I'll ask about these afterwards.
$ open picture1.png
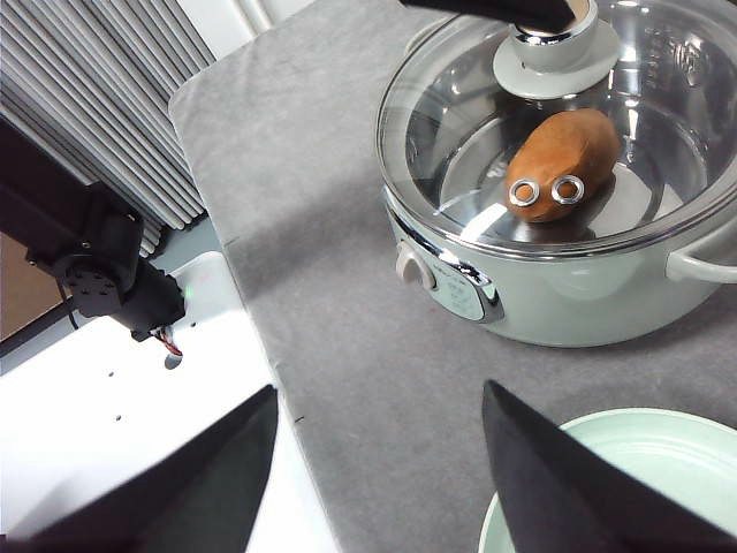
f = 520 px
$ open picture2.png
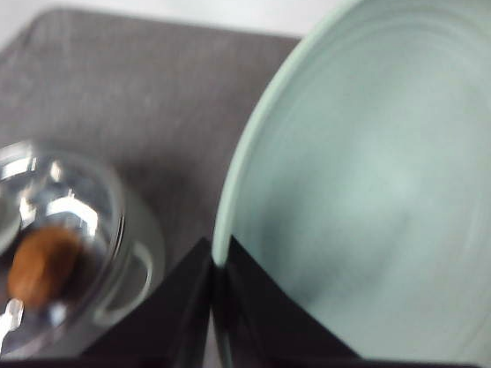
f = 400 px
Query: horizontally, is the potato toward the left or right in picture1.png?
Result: right
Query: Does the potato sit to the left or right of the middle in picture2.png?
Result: left
